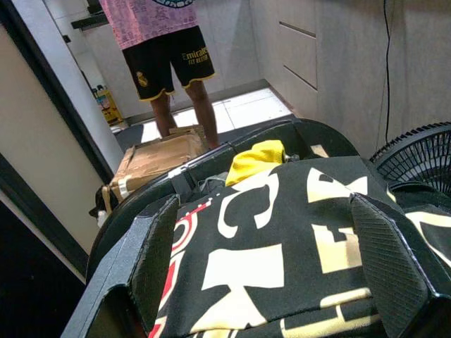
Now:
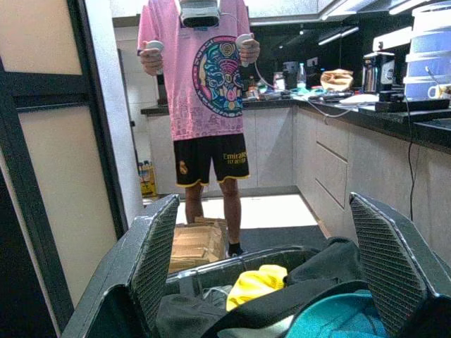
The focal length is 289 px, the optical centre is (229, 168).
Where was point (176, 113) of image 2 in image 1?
[115, 14]
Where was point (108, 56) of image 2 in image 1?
out of view
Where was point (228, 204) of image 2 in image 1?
[200, 110]
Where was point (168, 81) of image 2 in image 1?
out of view
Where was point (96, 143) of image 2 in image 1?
[30, 66]
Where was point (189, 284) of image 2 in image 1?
[182, 180]
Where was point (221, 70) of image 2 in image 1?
out of view
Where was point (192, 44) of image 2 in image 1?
out of view
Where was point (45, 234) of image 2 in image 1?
[11, 178]
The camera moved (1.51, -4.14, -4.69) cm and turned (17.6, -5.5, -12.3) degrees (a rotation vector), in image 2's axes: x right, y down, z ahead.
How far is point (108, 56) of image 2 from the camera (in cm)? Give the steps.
In image 1: out of view, so can't triangulate
Depth by eye ≈ 105.6 cm
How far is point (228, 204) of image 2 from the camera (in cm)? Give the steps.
In image 1: (200, 110)
Lens distortion: small
Without the rotation = (200, 110) rotated by (-17.6, 5.5, 12.3) degrees = (231, 197)
Shift in y = 197 - 204 = -7 px, too small to triangulate
Depth by eye ≈ 147.8 cm
